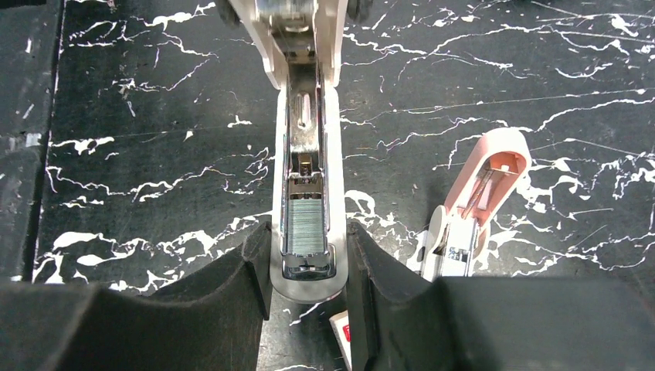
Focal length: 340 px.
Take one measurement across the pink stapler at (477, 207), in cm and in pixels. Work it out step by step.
Actual size: about 2.5 cm
Edges: (449, 192), (493, 216)
Size in pixels = sqrt((493 - 449)^2 + (216 - 192)^2) = 50 px
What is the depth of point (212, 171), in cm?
22.0
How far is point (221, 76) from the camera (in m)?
0.238
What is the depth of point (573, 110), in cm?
22.7
